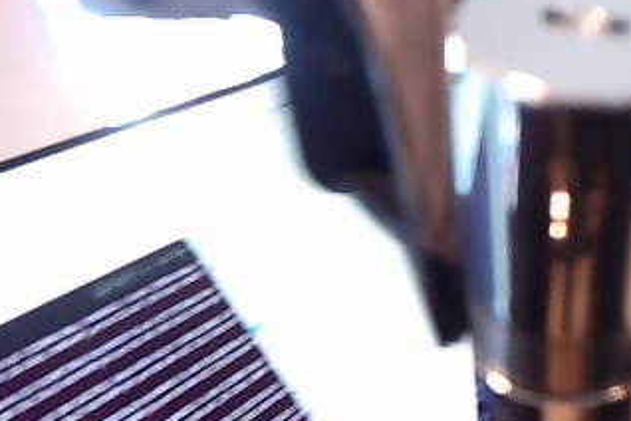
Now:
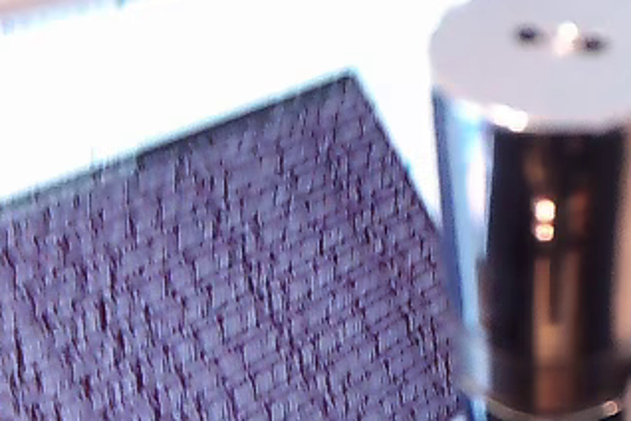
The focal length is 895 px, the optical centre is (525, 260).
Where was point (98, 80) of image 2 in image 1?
out of view
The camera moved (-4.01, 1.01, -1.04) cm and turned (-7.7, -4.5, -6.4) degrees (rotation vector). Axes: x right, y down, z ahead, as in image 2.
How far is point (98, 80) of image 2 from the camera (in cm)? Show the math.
Match in image 1: out of view, so can't triangulate
Estimated depth ≈ 40.8 cm
